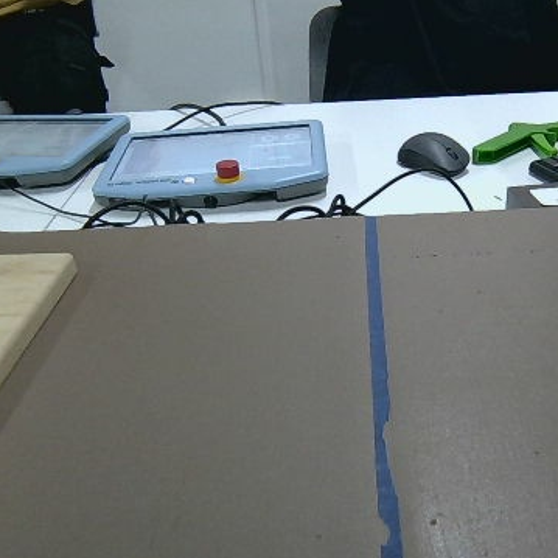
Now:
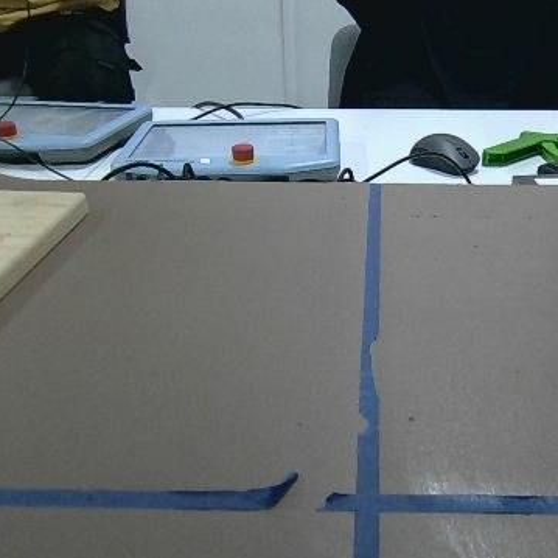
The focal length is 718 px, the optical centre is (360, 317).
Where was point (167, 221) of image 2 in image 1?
[159, 279]
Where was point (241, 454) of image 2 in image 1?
out of view
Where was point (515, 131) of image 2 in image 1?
[504, 123]
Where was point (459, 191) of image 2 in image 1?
[457, 221]
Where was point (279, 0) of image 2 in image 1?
out of view
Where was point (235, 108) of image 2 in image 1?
[214, 110]
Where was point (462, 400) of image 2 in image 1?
[483, 494]
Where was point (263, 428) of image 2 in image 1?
[282, 543]
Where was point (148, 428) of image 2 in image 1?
[164, 551]
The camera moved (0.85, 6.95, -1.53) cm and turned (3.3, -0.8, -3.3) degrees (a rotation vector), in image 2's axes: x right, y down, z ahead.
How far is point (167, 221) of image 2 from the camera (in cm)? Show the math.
In image 1: (159, 279)
Lens distortion: small
With the camera's turn undone = (159, 279) rotated by (-3.3, 0.8, 3.3) degrees = (171, 309)
Parallax in y = 309 - 221 = 88 px
Pixels from centre = 309 - 317 = -8 px
Depth = (focal length * move down - pixels from centre * move ahead) / parallax = (718 * 6.95 - (-8) * (-1.53)) / 88 = (4990.1 - 12.24) / 88 = 4977.86 / 88 = 56.6 cm
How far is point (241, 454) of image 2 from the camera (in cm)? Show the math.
In image 1: out of view, so can't triangulate
Depth by eye ≈ 32.9 cm
